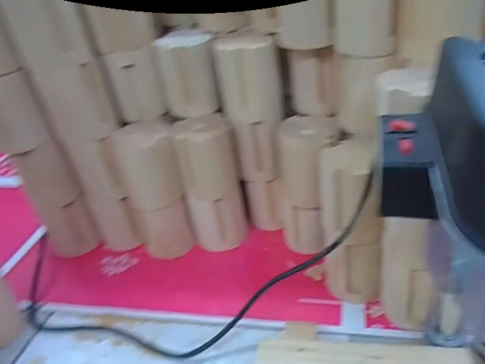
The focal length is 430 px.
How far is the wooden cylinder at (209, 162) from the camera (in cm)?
60.8
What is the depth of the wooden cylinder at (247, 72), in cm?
57.8
